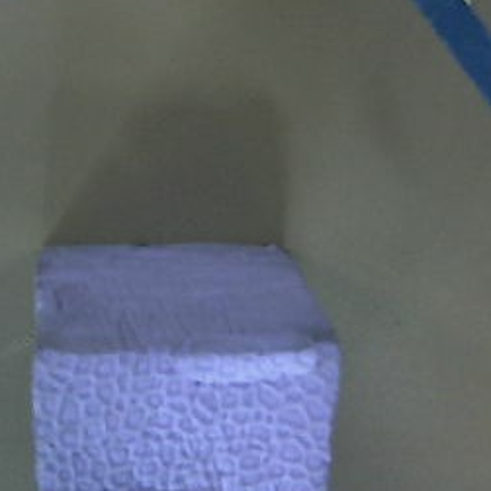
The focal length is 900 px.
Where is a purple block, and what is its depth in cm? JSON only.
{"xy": [186, 362], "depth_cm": 15.2}
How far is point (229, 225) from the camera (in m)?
0.22
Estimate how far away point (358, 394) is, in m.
0.23
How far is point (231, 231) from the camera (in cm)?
21.8
